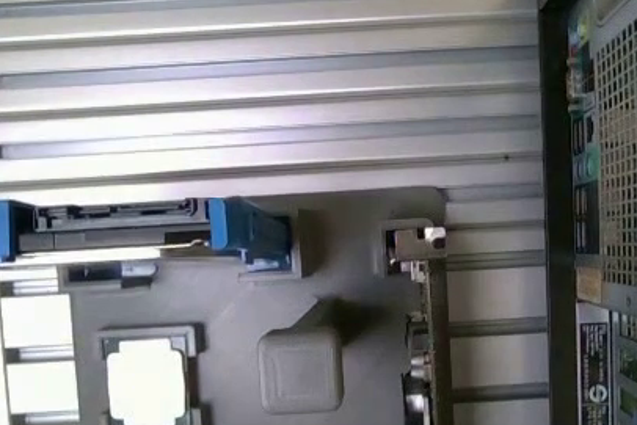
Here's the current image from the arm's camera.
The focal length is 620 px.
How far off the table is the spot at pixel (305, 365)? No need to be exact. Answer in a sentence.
Relative to the table, the height of the spot at pixel (305, 365) is 0.14 metres.
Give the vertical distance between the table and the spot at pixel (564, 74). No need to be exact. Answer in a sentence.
The spot at pixel (564, 74) is 0.02 metres above the table.
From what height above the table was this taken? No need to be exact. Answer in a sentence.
The camera is 0.36 metres above the table.
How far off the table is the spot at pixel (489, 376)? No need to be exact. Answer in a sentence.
Measured up from the table, the spot at pixel (489, 376) is at 0.00 metres.
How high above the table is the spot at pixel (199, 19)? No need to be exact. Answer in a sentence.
Measured up from the table, the spot at pixel (199, 19) is at 0.00 metres.
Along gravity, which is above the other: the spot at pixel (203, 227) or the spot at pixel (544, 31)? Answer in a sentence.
Of the spot at pixel (203, 227) and the spot at pixel (544, 31), the spot at pixel (203, 227) is higher.
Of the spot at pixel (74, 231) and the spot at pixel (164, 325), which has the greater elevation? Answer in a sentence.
The one that's higher is the spot at pixel (74, 231).
